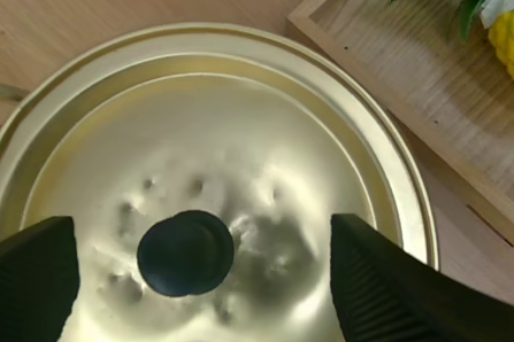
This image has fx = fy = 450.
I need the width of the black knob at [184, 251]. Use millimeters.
32 mm.

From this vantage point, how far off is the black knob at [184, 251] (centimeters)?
13 cm.

